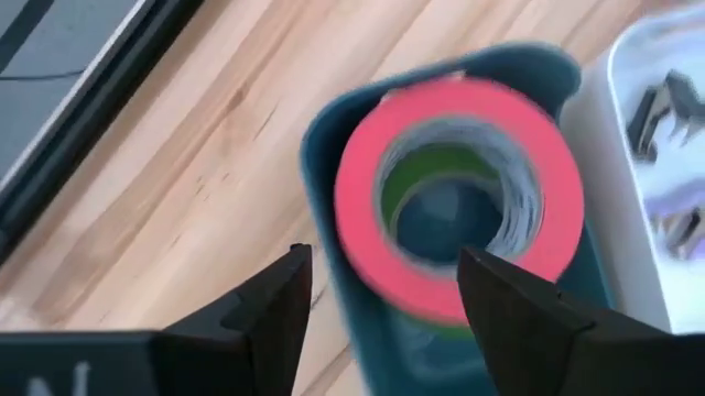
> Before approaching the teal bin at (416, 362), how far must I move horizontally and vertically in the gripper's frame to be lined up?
Right 32 mm, then down 134 mm
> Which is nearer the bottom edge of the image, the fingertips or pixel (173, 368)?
Pixel (173, 368)
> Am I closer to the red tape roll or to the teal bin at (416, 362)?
The red tape roll
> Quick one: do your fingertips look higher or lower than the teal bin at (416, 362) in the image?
Higher
